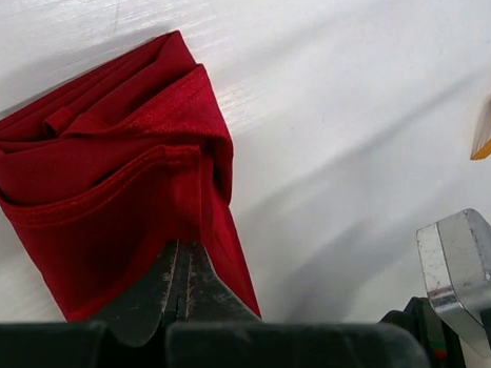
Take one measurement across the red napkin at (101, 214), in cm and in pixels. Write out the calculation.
Real size ≈ 8.1 cm
Endpoints: (23, 243), (231, 166)
Apparent size = √((231 − 23)² + (243 − 166)²) = 222 px
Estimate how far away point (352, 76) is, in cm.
21.5
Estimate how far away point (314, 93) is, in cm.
20.5
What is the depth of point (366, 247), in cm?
27.7
